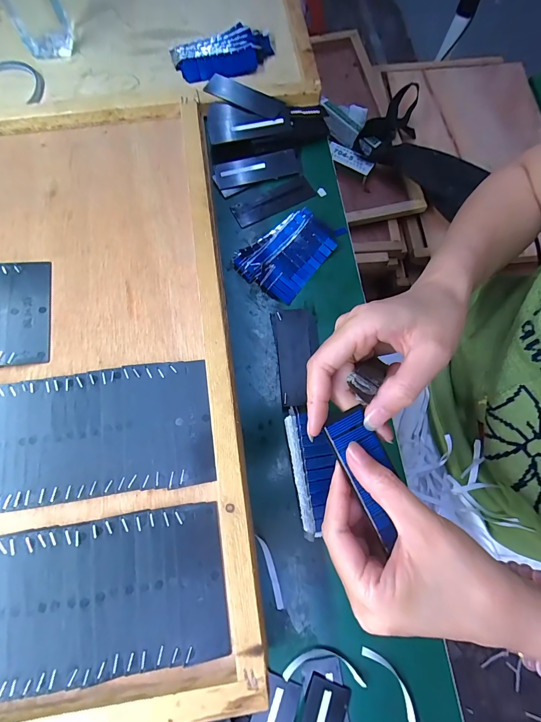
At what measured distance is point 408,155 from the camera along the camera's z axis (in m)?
0.59

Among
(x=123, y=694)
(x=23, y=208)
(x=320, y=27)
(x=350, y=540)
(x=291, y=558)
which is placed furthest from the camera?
(x=320, y=27)

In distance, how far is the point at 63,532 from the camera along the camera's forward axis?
22.4 cm

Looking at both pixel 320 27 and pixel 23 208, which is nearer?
pixel 23 208

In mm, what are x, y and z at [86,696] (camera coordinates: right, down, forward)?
(-114, 207, 201)

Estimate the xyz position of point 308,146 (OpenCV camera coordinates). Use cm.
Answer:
(4.3, -24.3, 37.0)

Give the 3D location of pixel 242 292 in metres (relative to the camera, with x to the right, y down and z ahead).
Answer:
(-0.028, -0.069, 0.329)

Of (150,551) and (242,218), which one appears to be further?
(242,218)

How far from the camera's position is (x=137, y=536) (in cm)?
22.2

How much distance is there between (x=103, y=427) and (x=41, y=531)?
0.08 meters

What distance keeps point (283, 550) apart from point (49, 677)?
0.17m

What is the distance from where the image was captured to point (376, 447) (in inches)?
7.93

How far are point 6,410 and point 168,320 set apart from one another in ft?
0.45

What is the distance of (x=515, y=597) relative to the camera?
6.23 inches

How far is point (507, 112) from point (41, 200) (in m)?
0.90

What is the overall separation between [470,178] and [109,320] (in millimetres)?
644

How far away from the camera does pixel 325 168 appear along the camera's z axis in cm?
36.4

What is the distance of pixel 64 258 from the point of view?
0.940 ft

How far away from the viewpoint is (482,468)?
32.5cm

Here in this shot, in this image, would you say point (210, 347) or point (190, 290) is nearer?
point (210, 347)

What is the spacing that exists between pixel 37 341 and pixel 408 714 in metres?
0.40

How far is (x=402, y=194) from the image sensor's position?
0.59 m

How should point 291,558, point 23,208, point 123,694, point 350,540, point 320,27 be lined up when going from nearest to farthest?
point 350,540
point 123,694
point 291,558
point 23,208
point 320,27
